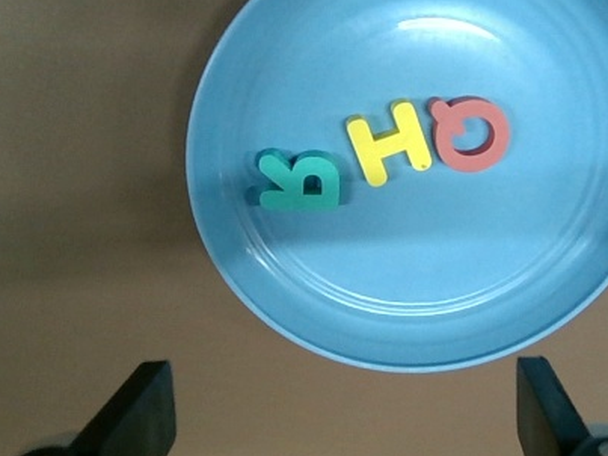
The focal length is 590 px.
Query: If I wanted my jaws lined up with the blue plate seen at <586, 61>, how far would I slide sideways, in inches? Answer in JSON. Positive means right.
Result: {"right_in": 3.8}
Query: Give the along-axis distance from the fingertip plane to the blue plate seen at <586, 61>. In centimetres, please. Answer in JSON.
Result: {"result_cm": 9.1}
